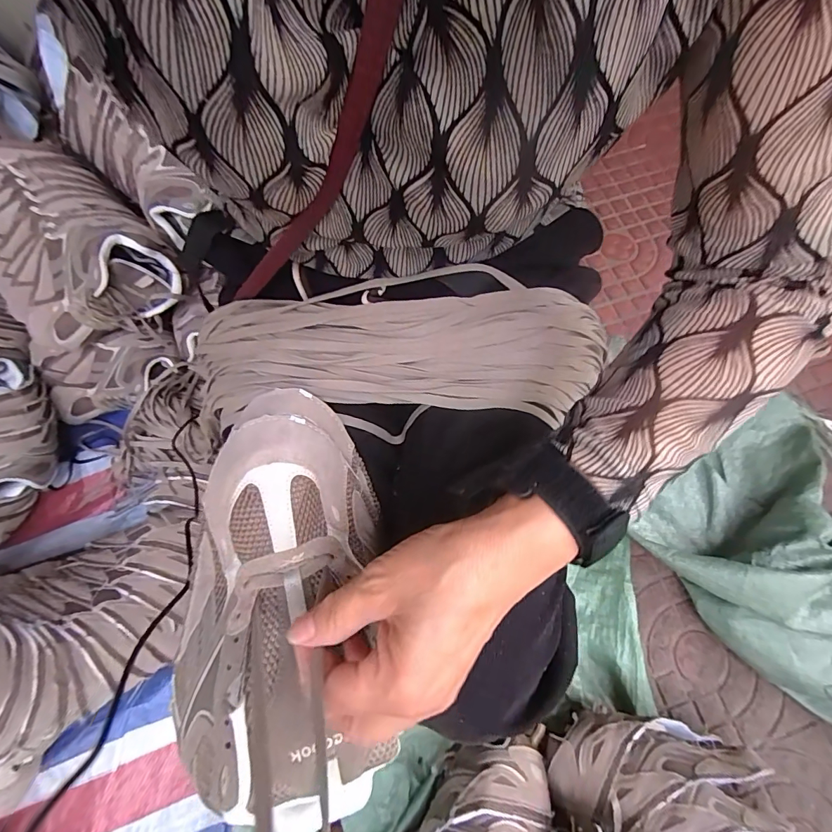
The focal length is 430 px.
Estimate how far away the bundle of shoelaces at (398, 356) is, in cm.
32.7
